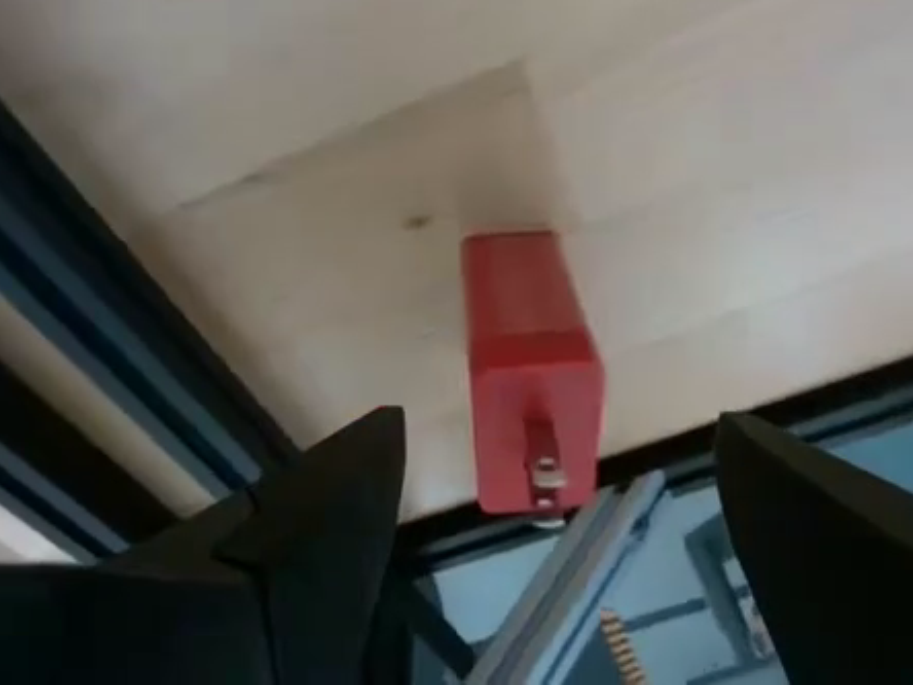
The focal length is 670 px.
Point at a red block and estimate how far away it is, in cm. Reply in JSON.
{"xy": [533, 356], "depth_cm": 13.4}
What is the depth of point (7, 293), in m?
0.159
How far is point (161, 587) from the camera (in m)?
0.044
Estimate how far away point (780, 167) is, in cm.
18.4
